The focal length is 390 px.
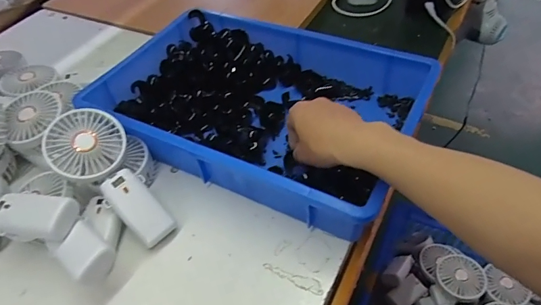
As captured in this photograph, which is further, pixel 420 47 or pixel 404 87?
pixel 420 47

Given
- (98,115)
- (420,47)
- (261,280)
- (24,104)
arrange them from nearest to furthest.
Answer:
1. (261,280)
2. (98,115)
3. (24,104)
4. (420,47)

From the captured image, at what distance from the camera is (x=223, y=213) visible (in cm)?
49.0

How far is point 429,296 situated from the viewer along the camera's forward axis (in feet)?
2.662

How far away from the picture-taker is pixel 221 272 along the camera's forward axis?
1.437 feet

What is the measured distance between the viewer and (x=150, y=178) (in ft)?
1.735

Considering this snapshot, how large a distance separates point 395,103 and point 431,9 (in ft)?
1.043

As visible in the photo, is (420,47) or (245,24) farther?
(420,47)

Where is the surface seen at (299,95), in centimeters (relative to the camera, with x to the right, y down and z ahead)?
(4.5, -9.0, 62.3)

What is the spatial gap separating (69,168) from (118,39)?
1.512ft

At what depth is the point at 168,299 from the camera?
1.386 feet

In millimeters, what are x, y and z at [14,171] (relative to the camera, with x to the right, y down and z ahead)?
(-363, 27, 561)

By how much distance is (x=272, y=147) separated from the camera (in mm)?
553

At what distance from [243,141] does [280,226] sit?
151 millimetres

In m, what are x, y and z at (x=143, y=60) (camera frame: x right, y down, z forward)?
(-0.204, -0.147, 0.631)

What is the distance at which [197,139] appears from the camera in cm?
56.1

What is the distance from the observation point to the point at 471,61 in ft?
4.941

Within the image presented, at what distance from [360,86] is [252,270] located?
1.130ft

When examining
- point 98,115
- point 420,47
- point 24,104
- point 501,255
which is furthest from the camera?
point 420,47

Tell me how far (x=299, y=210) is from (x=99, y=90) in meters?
0.346

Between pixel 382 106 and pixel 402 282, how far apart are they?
1.350 ft

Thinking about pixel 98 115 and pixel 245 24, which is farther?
pixel 245 24

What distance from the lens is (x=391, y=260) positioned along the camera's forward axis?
87.0 centimetres
